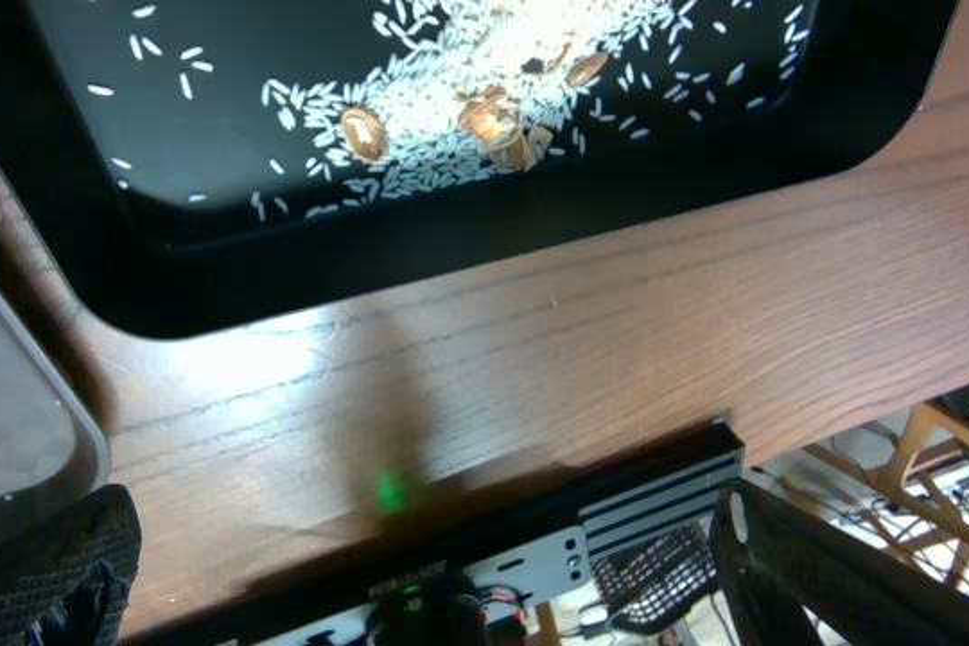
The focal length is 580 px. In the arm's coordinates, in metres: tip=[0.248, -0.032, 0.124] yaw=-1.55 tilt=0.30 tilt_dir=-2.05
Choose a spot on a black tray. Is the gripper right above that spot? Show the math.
Black tray: pixel (180, 270)
Where the gripper would land: (316, 222)
Gap right in the image ≈ -0.048 m
Gap up in the image ≈ -0.012 m
Image right, in the arm's axes = (cos(yaw), sin(yaw)) = (cos(-1.55), sin(-1.55)) = (0.021, -1.000)
Image up, in the arm's axes = (-sin(yaw), cos(yaw)) = (1.000, 0.021)
Move = gap right × image right + gap up × image up = -0.048 × (0.021, -1.000) + (-0.012) × (1.000, 0.021) = (-0.013, 0.048) m
Target = tip + move = (0.248, -0.032) + (-0.013, 0.048) = (0.235, 0.016) m
Length of the move = √((-0.013)² + 0.048²) = 0.050 m
Lined up (within 0.02 m)? 0.050 ≥ 0.02, so no
